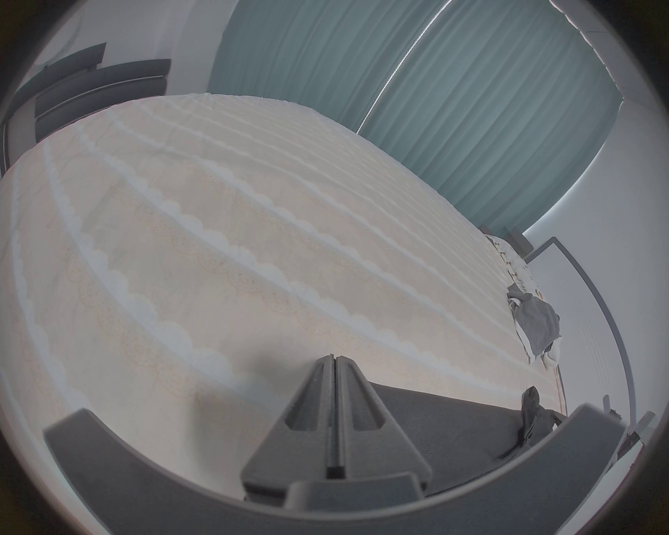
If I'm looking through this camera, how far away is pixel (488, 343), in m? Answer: 0.242m
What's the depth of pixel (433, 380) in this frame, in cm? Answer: 14.6cm
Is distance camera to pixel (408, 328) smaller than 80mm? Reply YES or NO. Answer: NO
